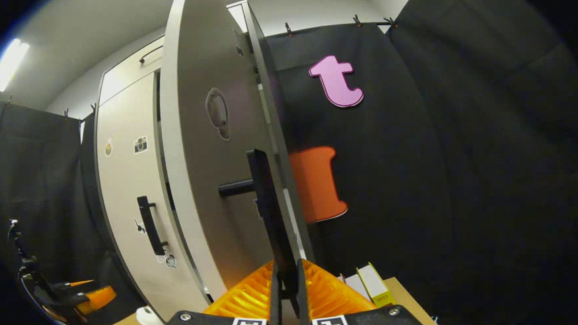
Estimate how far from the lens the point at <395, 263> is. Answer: approximately 71.0 centimetres
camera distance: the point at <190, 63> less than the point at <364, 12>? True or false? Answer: true
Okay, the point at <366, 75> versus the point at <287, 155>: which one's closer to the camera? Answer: the point at <287, 155>
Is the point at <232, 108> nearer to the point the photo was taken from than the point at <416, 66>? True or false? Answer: true
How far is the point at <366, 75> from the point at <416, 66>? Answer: approximately 27.6 centimetres
